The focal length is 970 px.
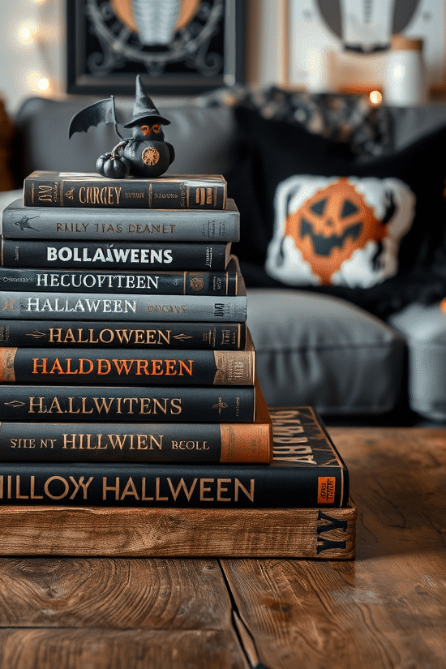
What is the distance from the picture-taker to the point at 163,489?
2.62 feet

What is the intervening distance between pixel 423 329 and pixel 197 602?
1230 mm

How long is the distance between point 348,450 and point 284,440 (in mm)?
236

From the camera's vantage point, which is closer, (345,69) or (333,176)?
(333,176)

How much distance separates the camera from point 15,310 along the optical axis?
0.81 m

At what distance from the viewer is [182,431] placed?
803 mm

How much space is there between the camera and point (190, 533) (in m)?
0.80

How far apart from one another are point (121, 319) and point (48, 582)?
0.22 meters

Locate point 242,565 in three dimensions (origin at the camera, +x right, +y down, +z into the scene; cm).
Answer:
(1, 19, 80)

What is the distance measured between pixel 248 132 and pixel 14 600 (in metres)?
1.70

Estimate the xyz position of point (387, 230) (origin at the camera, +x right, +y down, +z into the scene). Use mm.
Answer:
(364, -232, 2170)

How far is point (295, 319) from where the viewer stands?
184 centimetres

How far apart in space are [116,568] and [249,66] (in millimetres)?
2387

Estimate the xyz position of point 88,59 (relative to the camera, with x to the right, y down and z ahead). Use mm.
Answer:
(-408, -837, 2876)

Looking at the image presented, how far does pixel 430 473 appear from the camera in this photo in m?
1.05

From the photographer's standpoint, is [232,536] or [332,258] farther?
[332,258]

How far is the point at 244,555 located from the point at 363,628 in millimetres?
136

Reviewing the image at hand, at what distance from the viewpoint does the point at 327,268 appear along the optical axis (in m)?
2.16

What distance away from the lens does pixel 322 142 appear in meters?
2.27

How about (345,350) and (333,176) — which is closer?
(345,350)

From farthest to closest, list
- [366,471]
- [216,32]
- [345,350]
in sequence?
[216,32], [345,350], [366,471]

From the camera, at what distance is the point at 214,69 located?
2915mm

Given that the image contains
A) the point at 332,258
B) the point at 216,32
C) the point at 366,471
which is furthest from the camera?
the point at 216,32
